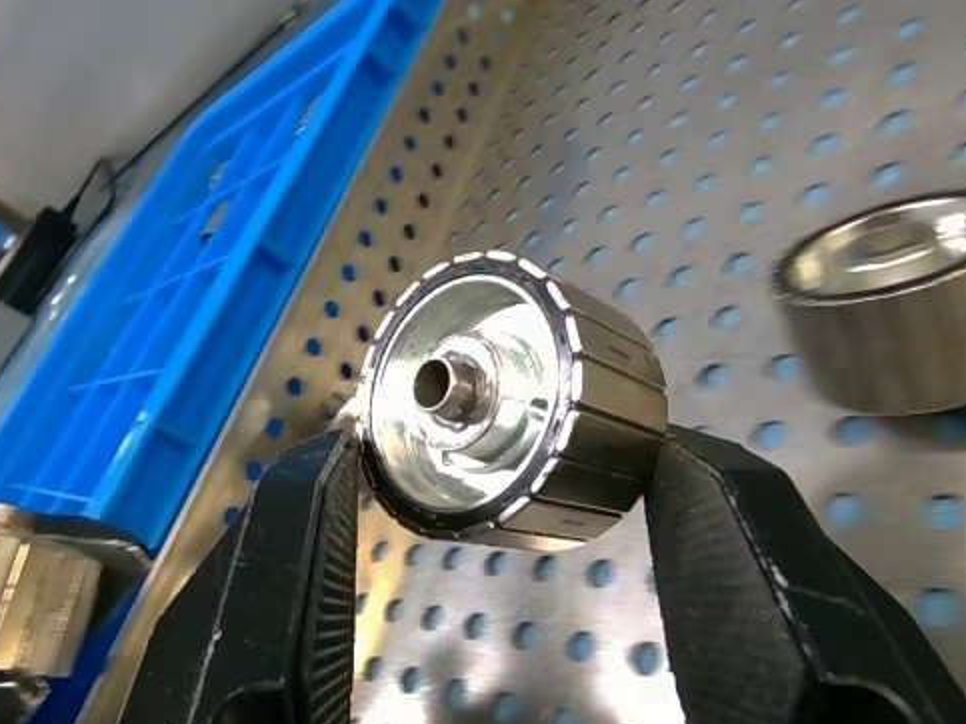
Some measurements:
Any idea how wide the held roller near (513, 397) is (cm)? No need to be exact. 4cm or so.
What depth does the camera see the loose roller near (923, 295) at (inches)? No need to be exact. It's 4in away.
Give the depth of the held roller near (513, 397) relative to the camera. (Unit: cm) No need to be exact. Depth: 10cm.
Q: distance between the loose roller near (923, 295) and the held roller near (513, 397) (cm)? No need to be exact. About 6cm.
